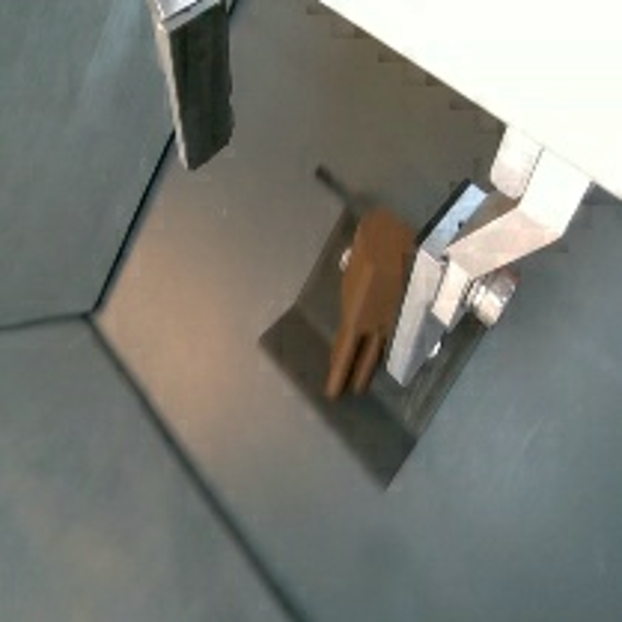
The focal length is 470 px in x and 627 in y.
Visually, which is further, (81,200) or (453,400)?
(81,200)

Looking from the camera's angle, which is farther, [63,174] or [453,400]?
[63,174]

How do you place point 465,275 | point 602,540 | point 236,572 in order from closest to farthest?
point 465,275
point 602,540
point 236,572

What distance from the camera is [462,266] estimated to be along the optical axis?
104 millimetres

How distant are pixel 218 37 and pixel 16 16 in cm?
31.7

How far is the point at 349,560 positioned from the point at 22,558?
10.11 inches

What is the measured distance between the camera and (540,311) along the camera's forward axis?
12.18 inches

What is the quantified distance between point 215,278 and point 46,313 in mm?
183

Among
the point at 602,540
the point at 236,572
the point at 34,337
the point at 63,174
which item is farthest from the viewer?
the point at 34,337

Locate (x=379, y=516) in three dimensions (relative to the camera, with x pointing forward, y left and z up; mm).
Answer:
(343, -50, -113)

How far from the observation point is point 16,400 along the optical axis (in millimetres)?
401

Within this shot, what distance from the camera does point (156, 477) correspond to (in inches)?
15.33

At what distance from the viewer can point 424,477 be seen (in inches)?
13.10

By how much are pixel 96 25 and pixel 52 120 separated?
0.237 ft

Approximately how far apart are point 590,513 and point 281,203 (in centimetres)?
26.6

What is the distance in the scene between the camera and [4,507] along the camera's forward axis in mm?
358

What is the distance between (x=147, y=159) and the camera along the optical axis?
415 millimetres

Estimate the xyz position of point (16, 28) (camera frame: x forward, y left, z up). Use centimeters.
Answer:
(35.8, 23.8, 17.2)

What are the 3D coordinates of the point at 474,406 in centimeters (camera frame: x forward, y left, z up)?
(32.2, -11.0, -4.9)

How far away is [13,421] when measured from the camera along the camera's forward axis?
1.287ft

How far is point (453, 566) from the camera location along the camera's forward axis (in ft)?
1.062

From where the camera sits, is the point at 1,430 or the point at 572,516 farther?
the point at 1,430

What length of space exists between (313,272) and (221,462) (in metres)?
0.148
